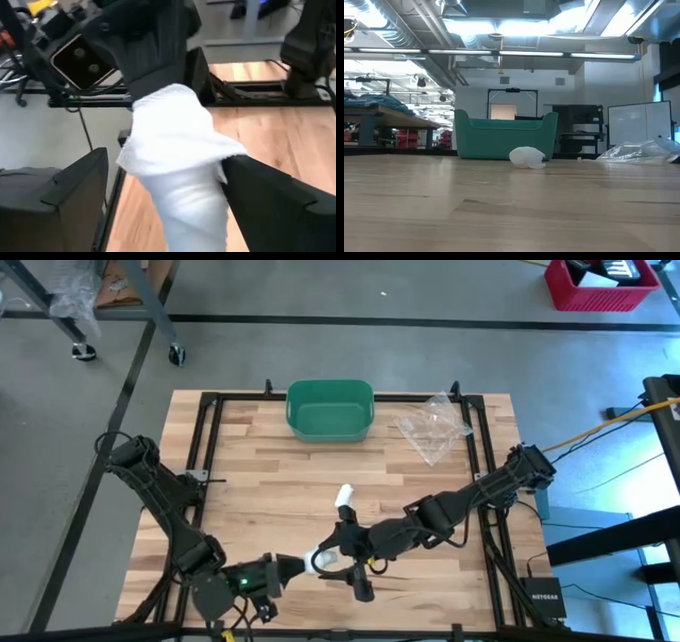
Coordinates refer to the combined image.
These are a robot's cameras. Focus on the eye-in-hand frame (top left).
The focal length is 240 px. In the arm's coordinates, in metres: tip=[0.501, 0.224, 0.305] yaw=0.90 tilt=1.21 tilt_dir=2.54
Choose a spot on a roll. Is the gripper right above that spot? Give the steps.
Roll: pixel (173, 143)
Going straight down, the gripper lands at: (166, 160)
Gap right in the picture ≈ 0.004 m
Gap up in the picture ≈ -0.005 m, after correcting for the viewing angle (in raw pixels, the point is above the landing spot)
Picture right, in the arm's axes = (cos(yaw), sin(yaw)) = (cos(0.90), sin(0.90)) = (0.622, 0.783)
Picture up, in the arm's axes = (-sin(yaw), cos(yaw)) = (-0.783, 0.622)
Move = gap right × picture right + gap up × picture up = 0.004 × (0.622, 0.783) + (-0.005) × (-0.783, 0.622) = (0.006, 0.000) m
Target = tip + move = (0.501, 0.224) + (0.006, 0.000) = (0.507, 0.224) m
Length of the move = √(0.006² + 0.000²) = 0.006 m
Lined up (within 0.02 m)? 0.006 < 0.02, so yes
